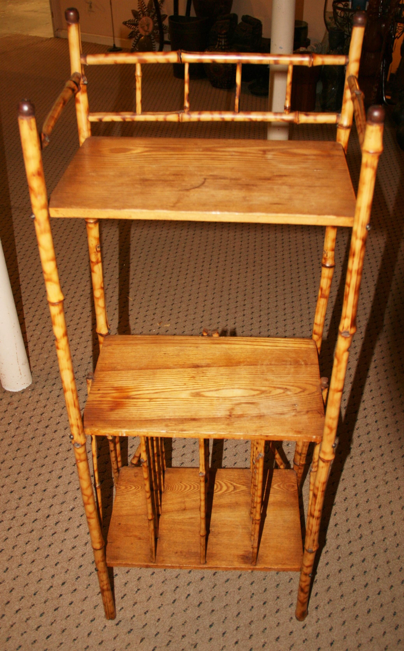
Operator: Find the depth of the upper wooden shelf located at (208, 180).
A: 140 cm
B: 79 cm
C: 45 cm
Robot: A
Operator: How long is the upper wooden shelf located at (208, 180) please?
A: 27 cm
B: 46 cm
Robot: B
Operator: Tell me how long the lower wooden shelf located at (220, 524) is, end to end.
A: 21 cm
B: 12 cm
C: 37 cm
Robot: C
Operator: From where this photo was taken, how far away is the vertical wooden divider located at (148, 496)?
A: 20 cm
B: 161 cm
C: 40 cm
D: 80 cm
Robot: B
